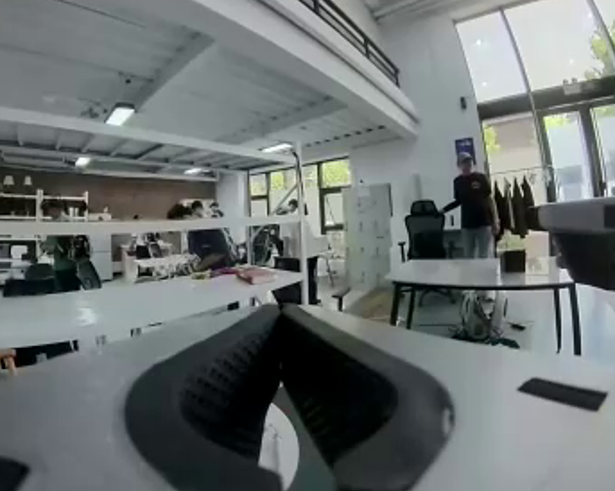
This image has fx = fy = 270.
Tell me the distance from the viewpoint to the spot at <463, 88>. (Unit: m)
3.782m.
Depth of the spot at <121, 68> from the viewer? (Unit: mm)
1803mm.
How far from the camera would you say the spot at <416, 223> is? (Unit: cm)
381.7cm.
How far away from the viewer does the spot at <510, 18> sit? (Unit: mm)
3154mm.
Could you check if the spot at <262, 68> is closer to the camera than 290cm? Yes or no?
Yes.
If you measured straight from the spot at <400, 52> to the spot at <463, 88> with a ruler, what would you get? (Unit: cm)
138.6cm.
